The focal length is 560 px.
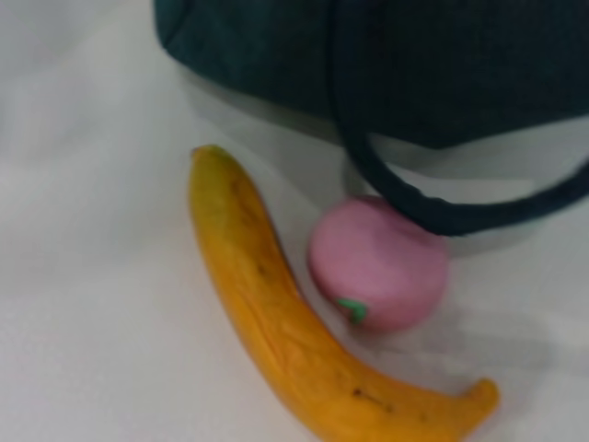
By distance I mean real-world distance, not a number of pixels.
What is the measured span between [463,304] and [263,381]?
0.124 m

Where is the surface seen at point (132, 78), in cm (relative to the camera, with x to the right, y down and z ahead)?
(-10.0, -8.5, 33.2)

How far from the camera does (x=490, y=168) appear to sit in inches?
13.97

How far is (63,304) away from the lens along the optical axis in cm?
29.6

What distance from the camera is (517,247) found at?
13.17 inches

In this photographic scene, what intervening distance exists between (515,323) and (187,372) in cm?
18.9

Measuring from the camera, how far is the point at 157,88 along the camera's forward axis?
1.092 feet

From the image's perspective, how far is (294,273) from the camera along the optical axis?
321mm

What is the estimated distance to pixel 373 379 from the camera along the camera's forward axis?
10.73 inches

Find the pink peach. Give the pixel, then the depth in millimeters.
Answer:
(376, 262), 285 millimeters

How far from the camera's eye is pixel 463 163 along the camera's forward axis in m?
0.352

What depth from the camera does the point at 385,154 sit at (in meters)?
0.346

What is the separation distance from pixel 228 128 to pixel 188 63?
43mm

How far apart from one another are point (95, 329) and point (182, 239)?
0.066 meters

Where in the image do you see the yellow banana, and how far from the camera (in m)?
(268, 322), 0.282 m

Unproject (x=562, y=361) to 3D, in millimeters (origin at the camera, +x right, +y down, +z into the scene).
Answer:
(151, 80, 325)
